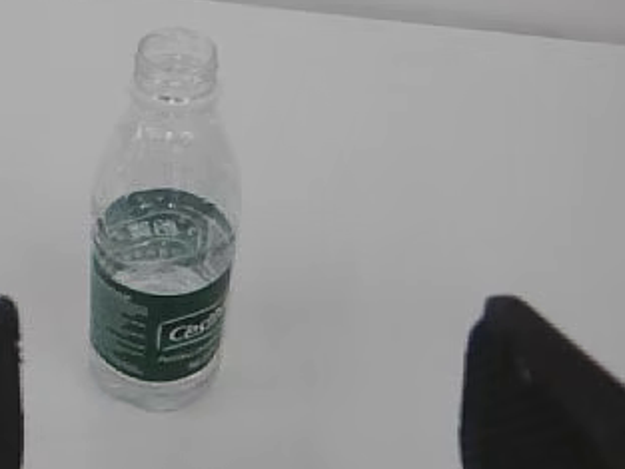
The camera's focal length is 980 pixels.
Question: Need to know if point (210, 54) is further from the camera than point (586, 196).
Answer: No.

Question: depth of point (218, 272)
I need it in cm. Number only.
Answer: 38.9

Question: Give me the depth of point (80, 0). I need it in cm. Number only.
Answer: 64.9

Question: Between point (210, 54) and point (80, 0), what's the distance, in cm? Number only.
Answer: 33.9

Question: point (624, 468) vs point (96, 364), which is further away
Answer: point (96, 364)

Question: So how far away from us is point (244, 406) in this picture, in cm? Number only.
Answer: 44.5

